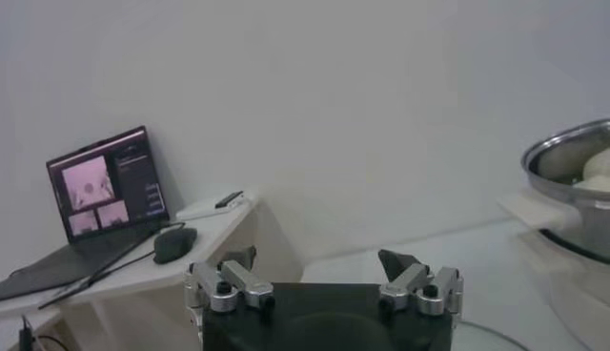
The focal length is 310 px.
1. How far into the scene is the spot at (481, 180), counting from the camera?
674 mm
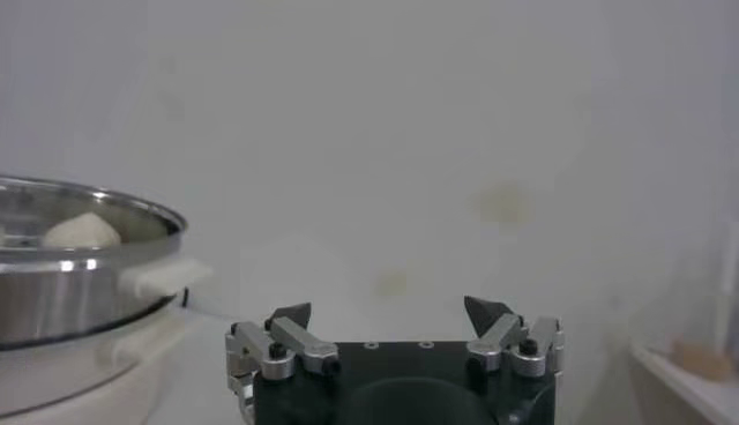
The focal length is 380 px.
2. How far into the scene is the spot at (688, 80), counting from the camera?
550 mm
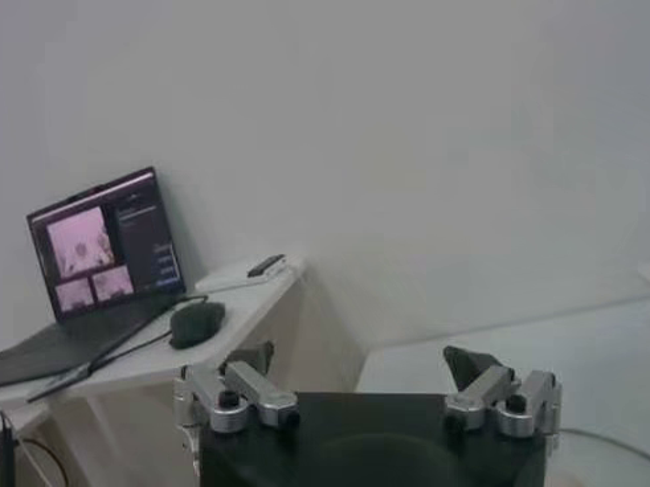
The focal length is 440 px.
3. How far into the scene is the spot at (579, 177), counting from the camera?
643 mm
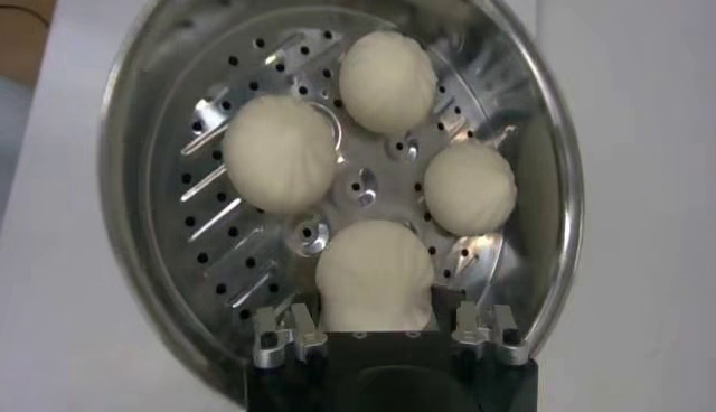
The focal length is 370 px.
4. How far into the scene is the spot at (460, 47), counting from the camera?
295 mm
